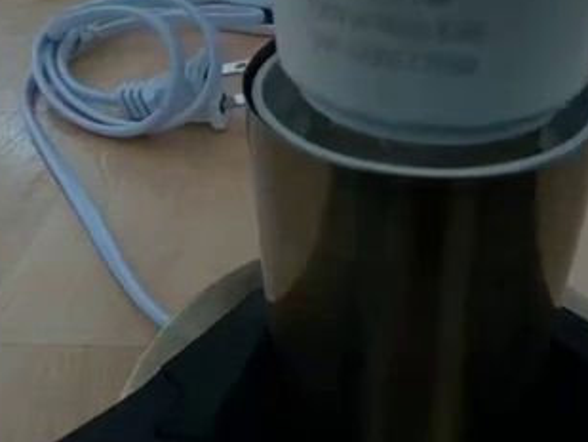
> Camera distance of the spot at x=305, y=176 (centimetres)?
6.0
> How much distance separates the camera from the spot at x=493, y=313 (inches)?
2.6
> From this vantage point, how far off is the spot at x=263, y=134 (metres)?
0.063
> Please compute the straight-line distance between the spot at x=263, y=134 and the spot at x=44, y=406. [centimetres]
9.9
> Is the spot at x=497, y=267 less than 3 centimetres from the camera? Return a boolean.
false
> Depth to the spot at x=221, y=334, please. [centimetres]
8.8
